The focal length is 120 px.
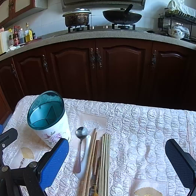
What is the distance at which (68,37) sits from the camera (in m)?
0.717

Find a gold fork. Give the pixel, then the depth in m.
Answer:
(95, 194), 0.205 m

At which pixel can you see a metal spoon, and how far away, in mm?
(80, 143), 340 mm

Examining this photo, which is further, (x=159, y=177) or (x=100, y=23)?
(x=100, y=23)

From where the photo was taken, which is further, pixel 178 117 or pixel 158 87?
pixel 158 87

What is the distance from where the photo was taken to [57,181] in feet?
0.785

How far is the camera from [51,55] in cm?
81.6

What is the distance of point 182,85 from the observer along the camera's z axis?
818 mm

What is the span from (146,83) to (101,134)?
67.1 centimetres

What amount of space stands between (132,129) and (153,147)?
9.2 centimetres

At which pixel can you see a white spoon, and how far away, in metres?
(85, 154), 0.306 metres

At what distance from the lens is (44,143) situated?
349 mm

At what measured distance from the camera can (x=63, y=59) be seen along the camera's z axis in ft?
2.734

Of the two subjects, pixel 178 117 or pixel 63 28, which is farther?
pixel 63 28

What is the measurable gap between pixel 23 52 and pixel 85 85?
2.110 feet

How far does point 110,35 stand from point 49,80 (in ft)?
2.029

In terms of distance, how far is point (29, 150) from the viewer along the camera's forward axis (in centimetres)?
31.8

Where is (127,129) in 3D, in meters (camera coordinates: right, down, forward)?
(0.094, 0.101, 0.355)

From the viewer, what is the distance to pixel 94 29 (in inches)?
30.43

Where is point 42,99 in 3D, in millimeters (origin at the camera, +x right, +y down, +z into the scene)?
(-176, 2, 337)
